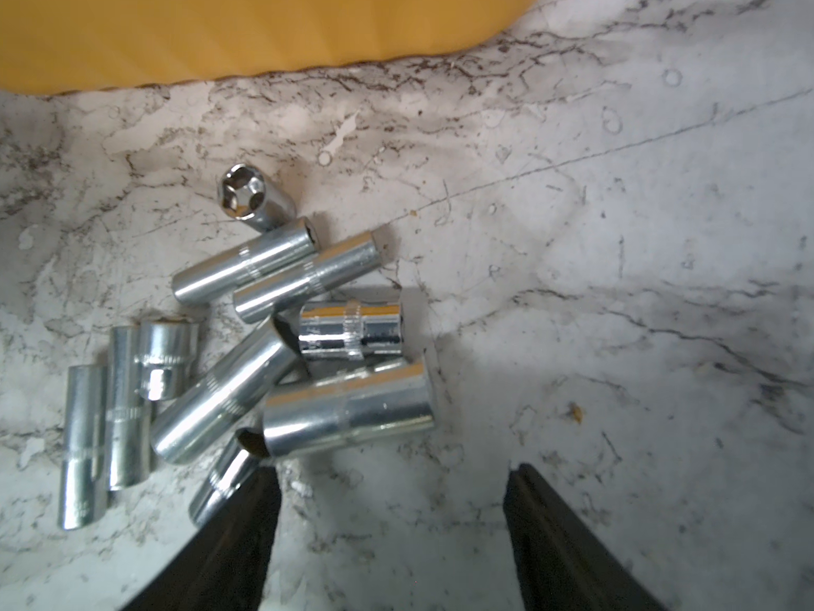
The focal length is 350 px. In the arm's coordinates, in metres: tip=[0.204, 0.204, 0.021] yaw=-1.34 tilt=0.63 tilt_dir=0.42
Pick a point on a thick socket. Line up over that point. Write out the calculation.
Thick socket: pixel (349, 415)
Going straight down, the gripper lands at: (401, 475)
Gap right in the image ≈ -0.012 m
Gap up in the image ≈ 0.019 m
Image right, in the arm's axes = (cos(yaw), sin(yaw)) = (cos(-1.34), sin(-1.34)) = (0.229, -0.973)
Image up, in the arm's axes = (-sin(yaw), cos(yaw)) = (0.973, 0.229)
Move = gap right × image right + gap up × image up = -0.012 × (0.229, -0.973) + 0.019 × (0.973, 0.229) = (0.016, 0.016) m
Target = tip + move = (0.204, 0.204) + (0.016, 0.016) = (0.220, 0.220) m
Distance to move = √(0.016² + 0.016²) = 0.023 m
Already lined up (within 0.02 m)? 0.023 ≥ 0.02, so no
